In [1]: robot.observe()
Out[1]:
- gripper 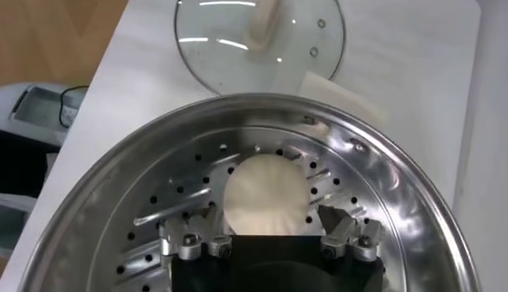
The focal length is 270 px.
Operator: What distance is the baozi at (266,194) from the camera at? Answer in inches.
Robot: 8.2 inches
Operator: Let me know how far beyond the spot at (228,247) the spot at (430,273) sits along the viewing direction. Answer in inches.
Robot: 2.0 inches
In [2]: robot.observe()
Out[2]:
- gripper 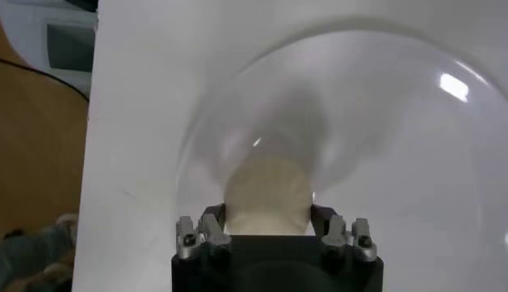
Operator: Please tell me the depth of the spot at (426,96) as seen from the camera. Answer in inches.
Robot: 9.2 inches
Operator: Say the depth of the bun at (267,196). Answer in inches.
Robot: 8.8 inches
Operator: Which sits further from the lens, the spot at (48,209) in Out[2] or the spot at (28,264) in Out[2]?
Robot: the spot at (48,209) in Out[2]
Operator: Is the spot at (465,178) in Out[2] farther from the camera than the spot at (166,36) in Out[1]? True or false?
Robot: false
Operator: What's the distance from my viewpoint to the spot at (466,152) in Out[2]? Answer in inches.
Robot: 9.4 inches
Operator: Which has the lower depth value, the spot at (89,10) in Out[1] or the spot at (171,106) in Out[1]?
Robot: the spot at (171,106) in Out[1]
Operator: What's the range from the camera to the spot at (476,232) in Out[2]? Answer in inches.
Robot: 9.6 inches
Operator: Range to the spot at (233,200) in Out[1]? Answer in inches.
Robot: 8.6 inches
